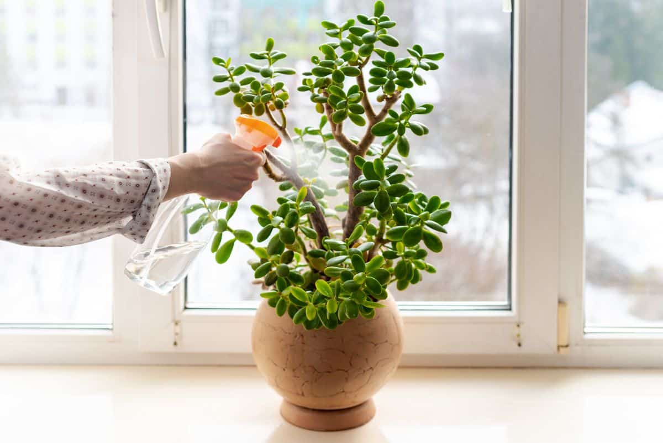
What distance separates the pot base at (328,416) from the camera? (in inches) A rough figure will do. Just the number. 52
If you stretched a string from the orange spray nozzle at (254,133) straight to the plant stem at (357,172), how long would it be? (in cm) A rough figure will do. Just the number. 19
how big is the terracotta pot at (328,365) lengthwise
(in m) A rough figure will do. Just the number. 0.18
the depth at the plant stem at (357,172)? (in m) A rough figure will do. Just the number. 1.32
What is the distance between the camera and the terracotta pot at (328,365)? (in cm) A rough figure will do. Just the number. 127
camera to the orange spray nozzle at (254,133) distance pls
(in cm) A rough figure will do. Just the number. 119
